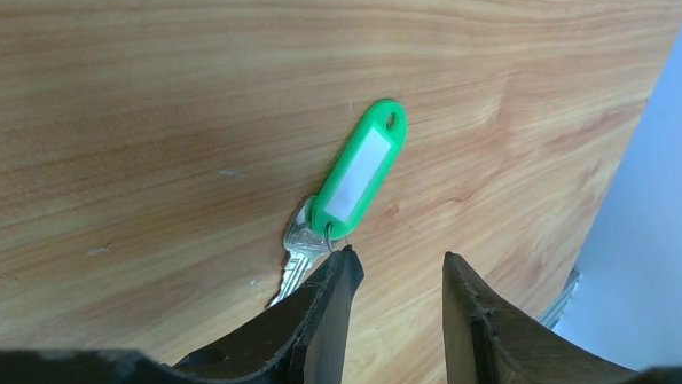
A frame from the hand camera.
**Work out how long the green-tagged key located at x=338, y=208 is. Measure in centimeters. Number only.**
4.9

